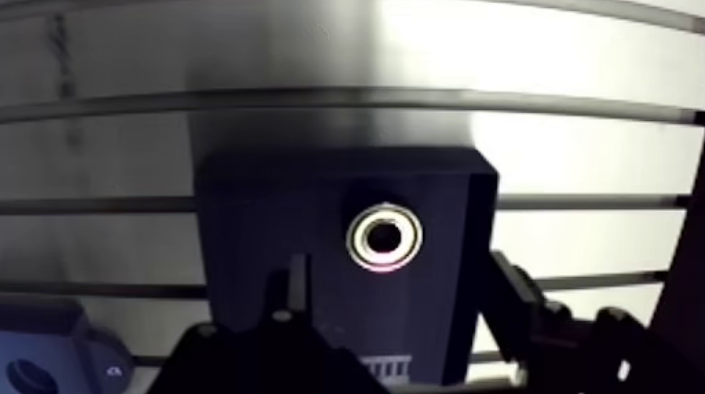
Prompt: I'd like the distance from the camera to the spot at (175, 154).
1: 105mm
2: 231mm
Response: 2

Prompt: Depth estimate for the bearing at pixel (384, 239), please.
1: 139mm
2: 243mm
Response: 2

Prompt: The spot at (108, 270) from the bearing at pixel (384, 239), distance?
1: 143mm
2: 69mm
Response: 1

